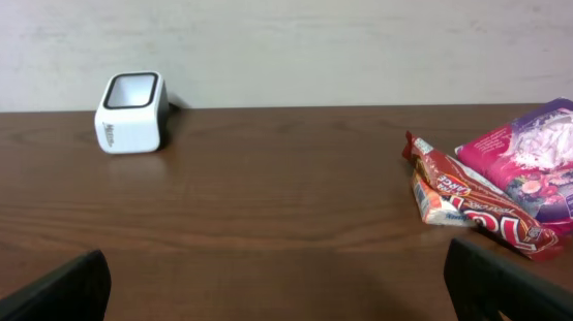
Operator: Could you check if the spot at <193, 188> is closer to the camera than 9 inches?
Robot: no
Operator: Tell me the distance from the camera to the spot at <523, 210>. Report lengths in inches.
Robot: approx. 12.6 inches
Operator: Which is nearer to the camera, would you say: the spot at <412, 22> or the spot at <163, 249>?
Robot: the spot at <163, 249>
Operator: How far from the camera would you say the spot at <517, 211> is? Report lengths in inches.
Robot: approx. 12.2 inches
